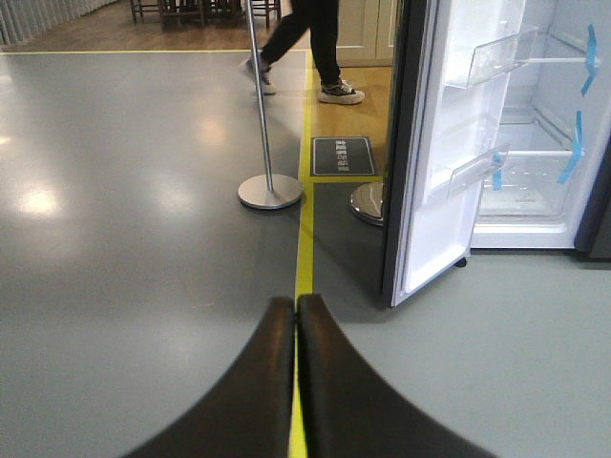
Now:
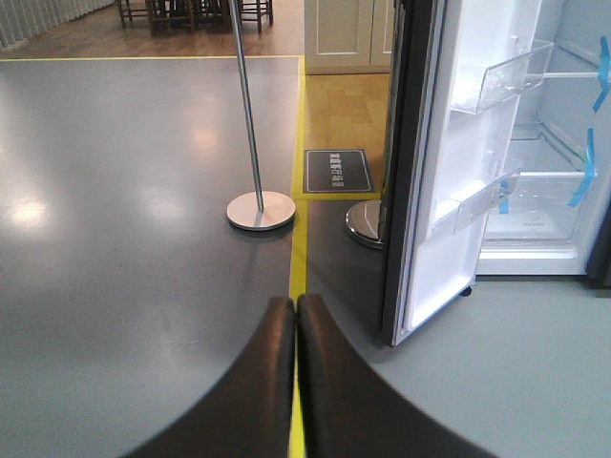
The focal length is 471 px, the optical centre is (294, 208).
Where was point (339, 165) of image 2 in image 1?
[344, 151]
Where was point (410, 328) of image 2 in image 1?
[408, 290]
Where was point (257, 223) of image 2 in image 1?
[267, 203]
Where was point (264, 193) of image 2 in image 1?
[274, 175]
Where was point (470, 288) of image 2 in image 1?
[465, 259]
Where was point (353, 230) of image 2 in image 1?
[358, 209]
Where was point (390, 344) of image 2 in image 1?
[390, 306]
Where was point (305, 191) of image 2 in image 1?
[312, 174]
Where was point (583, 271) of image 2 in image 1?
[572, 245]
